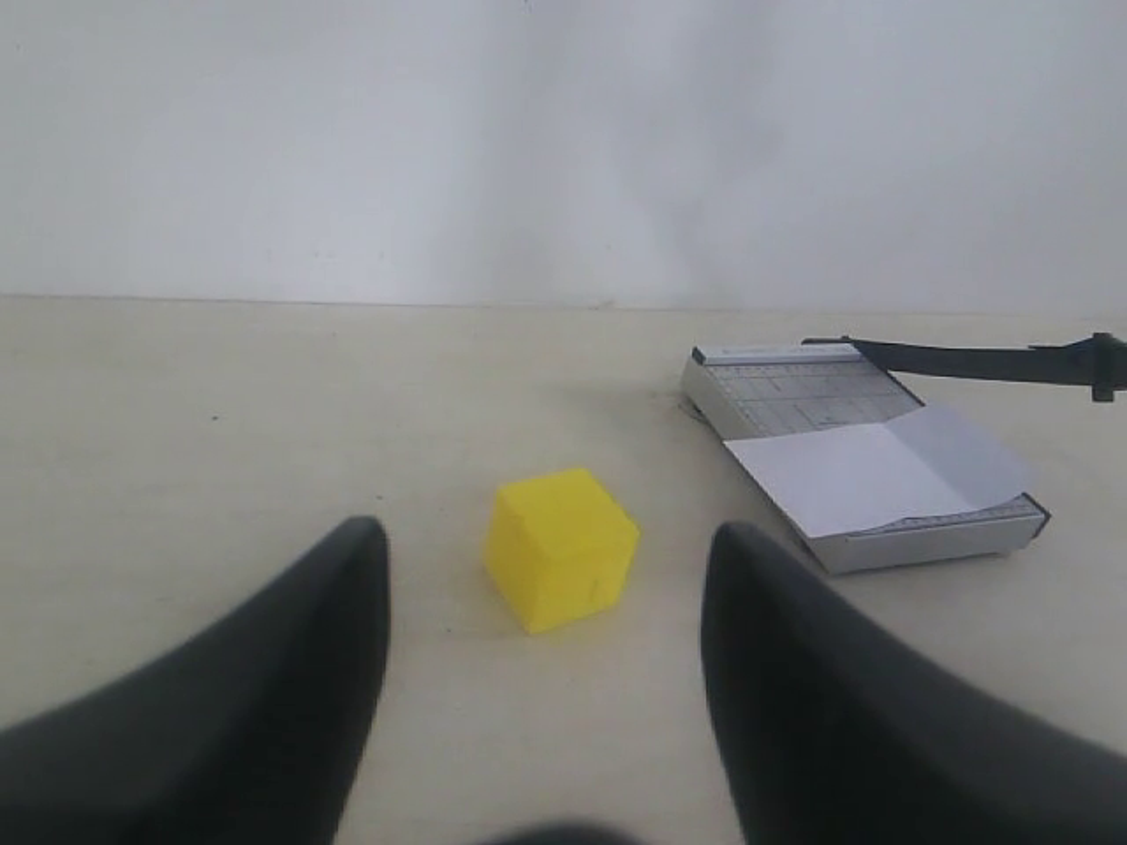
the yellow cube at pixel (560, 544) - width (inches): 3.4
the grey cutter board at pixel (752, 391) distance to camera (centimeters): 67.8
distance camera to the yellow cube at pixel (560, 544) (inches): 18.0
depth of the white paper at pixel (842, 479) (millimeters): 598
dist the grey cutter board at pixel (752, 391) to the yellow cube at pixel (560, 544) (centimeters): 28.3
